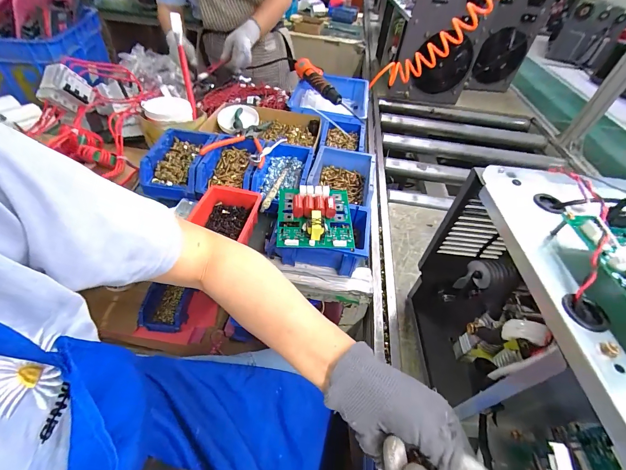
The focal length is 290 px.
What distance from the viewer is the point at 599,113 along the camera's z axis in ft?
2.839

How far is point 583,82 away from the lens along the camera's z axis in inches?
64.52

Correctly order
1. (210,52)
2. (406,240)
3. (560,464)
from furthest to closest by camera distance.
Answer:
(210,52)
(406,240)
(560,464)

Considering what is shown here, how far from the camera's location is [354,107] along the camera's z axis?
3.167 feet

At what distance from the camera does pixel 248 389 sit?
0.475 meters

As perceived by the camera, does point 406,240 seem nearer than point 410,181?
Yes

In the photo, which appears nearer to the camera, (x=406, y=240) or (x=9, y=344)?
(x=9, y=344)

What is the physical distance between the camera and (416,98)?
1.096 m

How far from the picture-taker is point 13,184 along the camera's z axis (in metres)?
0.169

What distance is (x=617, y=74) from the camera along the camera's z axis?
0.785 meters

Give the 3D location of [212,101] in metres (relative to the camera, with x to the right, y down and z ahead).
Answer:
(-0.300, -0.398, 0.874)

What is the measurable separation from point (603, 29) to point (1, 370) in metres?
2.472

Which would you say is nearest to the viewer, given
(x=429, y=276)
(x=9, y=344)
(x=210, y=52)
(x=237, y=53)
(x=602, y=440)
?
(x=9, y=344)

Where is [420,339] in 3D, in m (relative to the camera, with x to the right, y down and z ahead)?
(0.170, 0.166, 0.466)

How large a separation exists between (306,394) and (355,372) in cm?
28.6

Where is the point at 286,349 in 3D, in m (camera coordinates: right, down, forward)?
(-0.026, 0.111, 0.286)

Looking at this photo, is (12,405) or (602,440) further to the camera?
(602,440)

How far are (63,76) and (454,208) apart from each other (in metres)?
0.764

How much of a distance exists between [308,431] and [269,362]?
121mm

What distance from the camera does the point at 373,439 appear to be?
0.245 meters

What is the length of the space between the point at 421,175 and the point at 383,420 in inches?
28.29

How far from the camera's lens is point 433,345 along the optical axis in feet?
1.501

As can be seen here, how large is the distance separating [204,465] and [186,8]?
1256 mm
